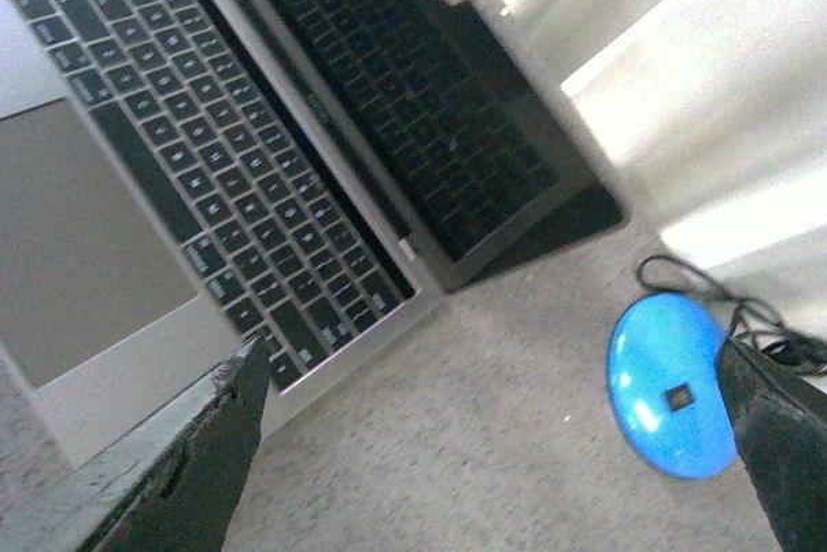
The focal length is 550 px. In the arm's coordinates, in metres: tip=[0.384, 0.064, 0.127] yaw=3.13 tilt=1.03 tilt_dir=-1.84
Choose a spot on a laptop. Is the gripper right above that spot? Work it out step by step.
Laptop: pixel (272, 133)
Spot straight below the gripper: (277, 442)
Error right in the picture ≈ -0.031 m
Error up in the picture ≈ 0.181 m
Picture right, in the arm's axes = (cos(yaw), sin(yaw)) = (cos(3.13), sin(3.13)) = (-1.000, 0.012)
Picture up, in the arm's axes = (-sin(yaw), cos(yaw)) = (-0.012, -1.000)
Move = error right × picture right + error up × picture up = -0.031 × (-1.000, 0.012) + 0.181 × (-0.012, -1.000) = (0.029, -0.181) m
Goal = tip + move = (0.384, 0.064) + (0.029, -0.181) = (0.413, -0.117) m
Distance to move = √(0.029² + (-0.181)²) = 0.183 m
Lined up (within 0.02 m)? 0.183 ≥ 0.02, so no
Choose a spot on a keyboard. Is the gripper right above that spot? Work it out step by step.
Keyboard: pixel (221, 159)
Spot straight below the gripper: (277, 442)
Error right in the picture ≈ -0.057 m
Error up in the picture ≈ 0.154 m
Picture right, in the arm's axes = (cos(yaw), sin(yaw)) = (cos(3.13), sin(3.13)) = (-1.000, 0.012)
Picture up, in the arm's axes = (-sin(yaw), cos(yaw)) = (-0.012, -1.000)
Move = error right × picture right + error up × picture up = -0.057 × (-1.000, 0.012) + 0.154 × (-0.012, -1.000) = (0.055, -0.155) m
Goal = tip + move = (0.384, 0.064) + (0.055, -0.155) = (0.439, -0.091) m
Distance to move = √(0.055² + (-0.155)²) = 0.164 m
Lined up (within 0.02 m)? 0.164 ≥ 0.02, so no
